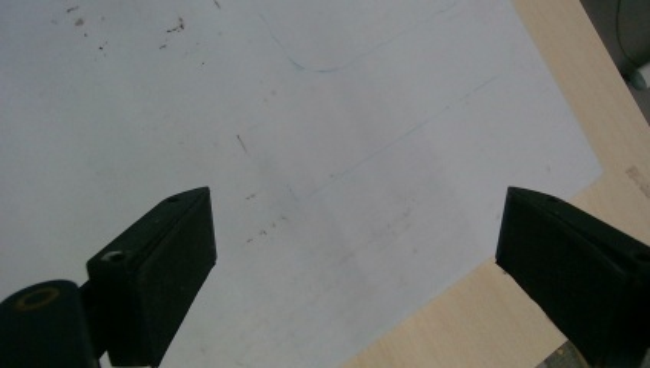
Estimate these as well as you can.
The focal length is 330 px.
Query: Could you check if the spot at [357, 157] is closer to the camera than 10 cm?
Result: No.
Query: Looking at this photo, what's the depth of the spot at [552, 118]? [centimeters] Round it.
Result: 29 cm.
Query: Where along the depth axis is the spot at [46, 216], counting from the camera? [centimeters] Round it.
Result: 22 cm.
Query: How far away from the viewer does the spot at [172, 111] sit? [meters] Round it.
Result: 0.24 m.
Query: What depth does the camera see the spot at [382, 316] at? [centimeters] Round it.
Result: 25 cm.
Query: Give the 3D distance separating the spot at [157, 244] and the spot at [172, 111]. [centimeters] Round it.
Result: 20 cm.
